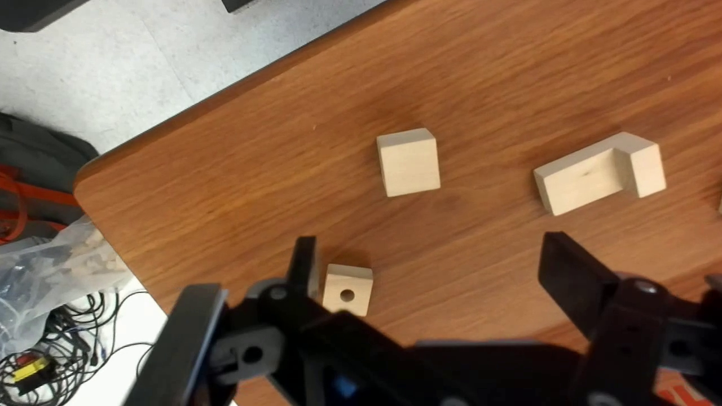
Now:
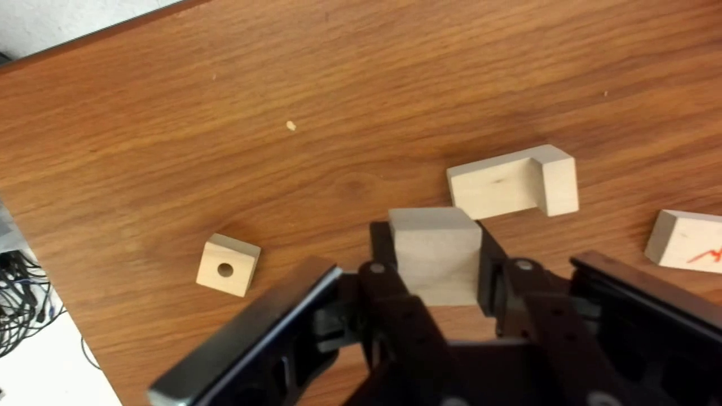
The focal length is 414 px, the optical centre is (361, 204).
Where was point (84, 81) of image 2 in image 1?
[197, 152]
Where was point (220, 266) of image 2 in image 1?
[342, 293]
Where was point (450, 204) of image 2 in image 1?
[539, 200]
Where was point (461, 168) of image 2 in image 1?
[548, 168]
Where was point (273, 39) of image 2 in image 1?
[365, 85]
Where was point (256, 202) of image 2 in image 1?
[363, 230]
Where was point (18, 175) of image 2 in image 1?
[143, 245]
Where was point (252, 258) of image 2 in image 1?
[370, 281]
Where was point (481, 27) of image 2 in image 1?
[552, 41]
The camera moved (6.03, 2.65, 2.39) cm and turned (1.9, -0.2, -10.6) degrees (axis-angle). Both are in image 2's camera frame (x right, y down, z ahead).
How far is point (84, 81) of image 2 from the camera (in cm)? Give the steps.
Match in image 1: (197, 152)
Lens distortion: small
With the camera's turn undone = (197, 152) rotated by (-1.9, 0.2, 10.6) degrees = (210, 137)
Parallax in x = 210 − 84 = 126 px
Pixels from centre = 210 − 361 = -151 px
Depth = (focal length × move right − pixels from centre × move ahead) ÷ parallax = (414 × 6.03 − (-151) × 2.39) ÷ 126 = (2496.42 − (-360.89)) ÷ 126 = 2857.31 ÷ 126 = 22.7 cm
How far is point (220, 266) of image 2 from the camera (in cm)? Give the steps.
Match in image 1: (342, 293)
Lens distortion: small
With the camera's turn undone = (342, 293) rotated by (-1.9, 0.2, 10.6) degrees = (326, 302)
Parallax in x = 326 − 220 = 106 px
Pixels from centre = 326 − 361 = -35 px
Depth = (focal length × move right − pixels from centre × move ahead) ÷ parallax = (414 × 6.03 − (-35) × 2.39) ÷ 106 = (2496.42 − (-83.65)) ÷ 106 = 2580.07 ÷ 106 = 24.3 cm
